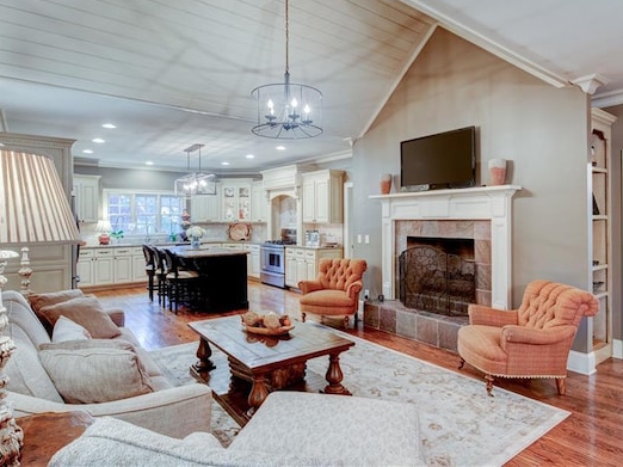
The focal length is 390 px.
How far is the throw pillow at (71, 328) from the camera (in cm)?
224.8
